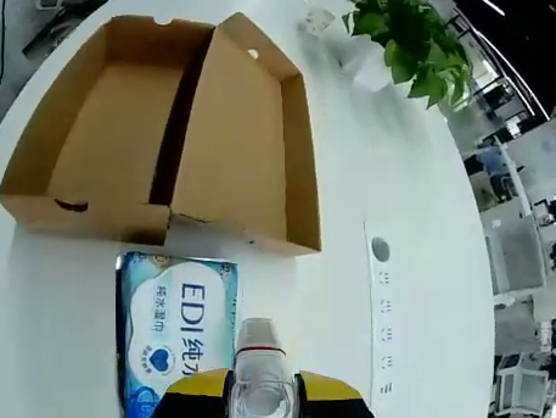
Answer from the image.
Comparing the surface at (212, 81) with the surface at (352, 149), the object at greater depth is the surface at (352, 149).
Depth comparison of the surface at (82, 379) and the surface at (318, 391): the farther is the surface at (82, 379).
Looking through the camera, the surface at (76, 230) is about 183mm away.
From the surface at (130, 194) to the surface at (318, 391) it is 249mm.
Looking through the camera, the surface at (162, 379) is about 132mm away.
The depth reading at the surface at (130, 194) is 238mm.
